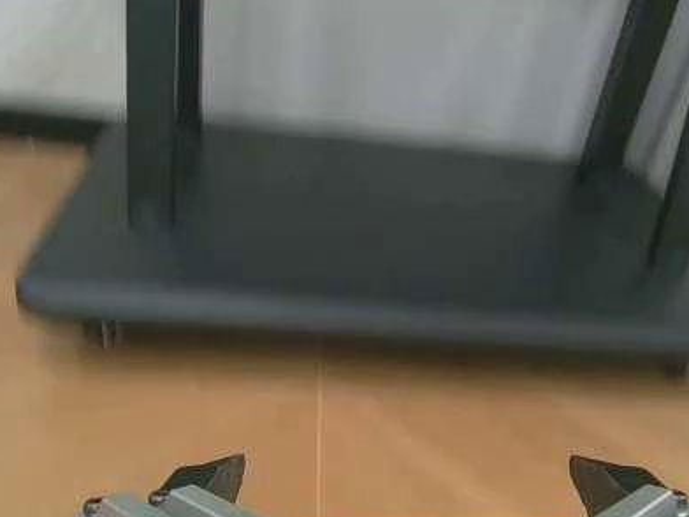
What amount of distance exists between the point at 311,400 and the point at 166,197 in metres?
0.224

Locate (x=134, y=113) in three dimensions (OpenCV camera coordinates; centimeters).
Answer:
(-17.6, -12.1, 59.7)

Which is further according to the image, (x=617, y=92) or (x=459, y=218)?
(x=617, y=92)

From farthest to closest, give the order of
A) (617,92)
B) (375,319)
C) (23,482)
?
(617,92) > (375,319) > (23,482)

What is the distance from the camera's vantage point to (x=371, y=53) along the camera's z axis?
2.969 ft

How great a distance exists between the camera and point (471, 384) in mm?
627

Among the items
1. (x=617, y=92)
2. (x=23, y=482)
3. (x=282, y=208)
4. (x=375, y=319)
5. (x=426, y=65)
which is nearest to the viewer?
(x=23, y=482)

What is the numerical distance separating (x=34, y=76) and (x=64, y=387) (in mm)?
520

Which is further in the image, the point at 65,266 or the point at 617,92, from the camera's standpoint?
the point at 617,92

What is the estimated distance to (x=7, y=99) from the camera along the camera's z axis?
36.57 inches

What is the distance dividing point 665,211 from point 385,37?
415 millimetres

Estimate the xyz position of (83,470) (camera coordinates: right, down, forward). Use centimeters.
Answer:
(-18.7, 15.2, 49.0)

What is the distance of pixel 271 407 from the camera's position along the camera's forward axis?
56.9cm

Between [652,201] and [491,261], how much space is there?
0.305 metres

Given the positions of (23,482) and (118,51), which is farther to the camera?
(118,51)

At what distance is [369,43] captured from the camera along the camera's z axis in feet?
2.948

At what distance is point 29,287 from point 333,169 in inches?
14.81

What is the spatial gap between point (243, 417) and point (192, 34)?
0.430 m

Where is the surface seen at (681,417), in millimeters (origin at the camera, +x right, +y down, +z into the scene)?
(317, 150, 623)

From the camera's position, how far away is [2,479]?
476 millimetres

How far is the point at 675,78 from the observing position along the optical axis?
0.892m

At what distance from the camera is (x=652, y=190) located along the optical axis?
0.868 m

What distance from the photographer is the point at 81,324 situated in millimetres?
634
